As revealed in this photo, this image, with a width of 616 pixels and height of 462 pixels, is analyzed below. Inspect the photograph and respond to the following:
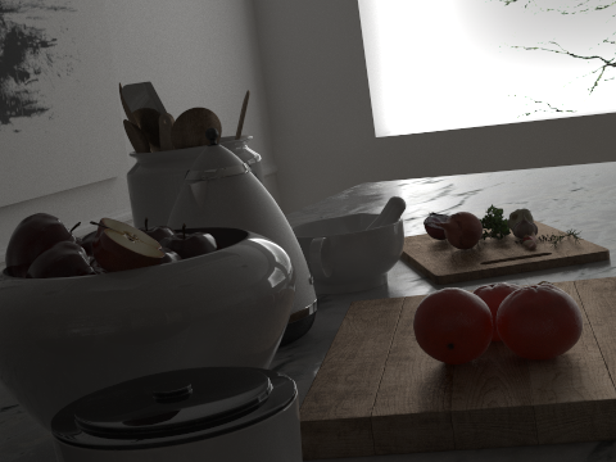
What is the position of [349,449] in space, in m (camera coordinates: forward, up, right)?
(0.85, -0.16, 0.03)

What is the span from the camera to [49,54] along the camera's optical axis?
3284 millimetres

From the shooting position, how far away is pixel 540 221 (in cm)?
178

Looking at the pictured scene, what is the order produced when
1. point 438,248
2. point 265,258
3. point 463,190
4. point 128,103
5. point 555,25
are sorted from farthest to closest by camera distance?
point 555,25 → point 463,190 → point 438,248 → point 128,103 → point 265,258

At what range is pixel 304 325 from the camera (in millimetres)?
1208

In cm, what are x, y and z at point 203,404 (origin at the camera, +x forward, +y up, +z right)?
(69, -11, -6)

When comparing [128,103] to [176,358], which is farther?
[128,103]

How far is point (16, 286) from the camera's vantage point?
866 millimetres

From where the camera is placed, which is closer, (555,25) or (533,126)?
(533,126)

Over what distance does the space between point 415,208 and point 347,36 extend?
8.18ft

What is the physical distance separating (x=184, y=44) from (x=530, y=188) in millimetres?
2185

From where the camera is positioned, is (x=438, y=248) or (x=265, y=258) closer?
(x=265, y=258)

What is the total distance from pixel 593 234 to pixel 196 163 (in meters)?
0.66

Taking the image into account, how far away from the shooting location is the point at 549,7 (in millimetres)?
4560

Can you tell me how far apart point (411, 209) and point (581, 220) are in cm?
42

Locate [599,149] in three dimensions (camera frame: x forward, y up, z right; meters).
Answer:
(4.19, 0.30, 1.06)

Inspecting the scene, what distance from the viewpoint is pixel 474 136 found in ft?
14.3

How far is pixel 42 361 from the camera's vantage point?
83 centimetres

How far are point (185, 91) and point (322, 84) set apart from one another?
0.71 metres

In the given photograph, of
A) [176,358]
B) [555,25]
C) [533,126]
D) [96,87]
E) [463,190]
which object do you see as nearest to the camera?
[176,358]

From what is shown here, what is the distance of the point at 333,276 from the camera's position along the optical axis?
141 centimetres

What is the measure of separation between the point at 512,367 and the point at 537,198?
115cm

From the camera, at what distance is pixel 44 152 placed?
10.6ft
